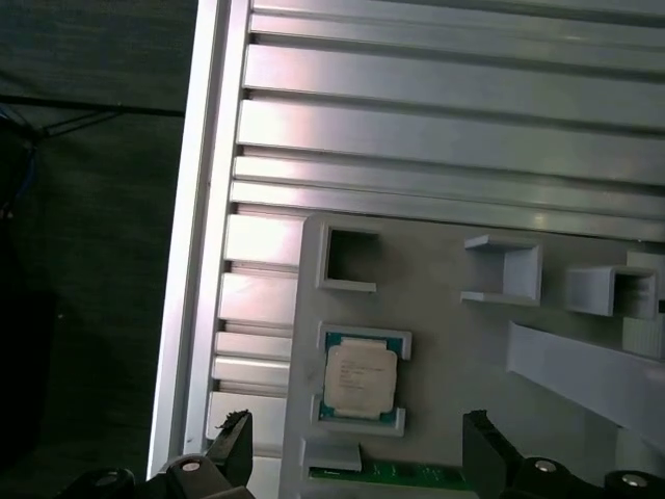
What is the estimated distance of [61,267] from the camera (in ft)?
3.618

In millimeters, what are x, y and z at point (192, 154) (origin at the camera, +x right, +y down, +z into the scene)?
(-94, -68, 281)

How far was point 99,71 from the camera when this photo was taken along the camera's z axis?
114.6cm

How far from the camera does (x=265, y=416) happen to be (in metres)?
0.273

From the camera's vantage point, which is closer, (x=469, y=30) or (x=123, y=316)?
(x=469, y=30)

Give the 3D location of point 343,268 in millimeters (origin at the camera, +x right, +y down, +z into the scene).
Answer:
(9, 10, 272)

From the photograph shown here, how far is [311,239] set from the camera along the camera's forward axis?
27.3cm

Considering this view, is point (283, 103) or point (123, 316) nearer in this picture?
point (283, 103)

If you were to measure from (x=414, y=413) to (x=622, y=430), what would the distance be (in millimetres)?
143

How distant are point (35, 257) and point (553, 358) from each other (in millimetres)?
1275

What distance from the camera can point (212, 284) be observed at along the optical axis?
10.93 inches

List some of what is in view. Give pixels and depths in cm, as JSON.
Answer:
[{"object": "grey holder", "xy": [405, 345], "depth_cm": 25.7}, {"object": "green memory stick", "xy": [390, 475], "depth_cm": 24.7}, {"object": "cpu", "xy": [360, 378], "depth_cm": 25.3}]

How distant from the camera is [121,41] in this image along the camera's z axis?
45.28 inches

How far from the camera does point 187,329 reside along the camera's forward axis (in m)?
0.279

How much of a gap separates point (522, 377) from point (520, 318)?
39mm

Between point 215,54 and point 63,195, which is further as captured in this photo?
point 63,195

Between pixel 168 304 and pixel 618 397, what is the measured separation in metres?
0.253

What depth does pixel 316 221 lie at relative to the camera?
27.3 centimetres
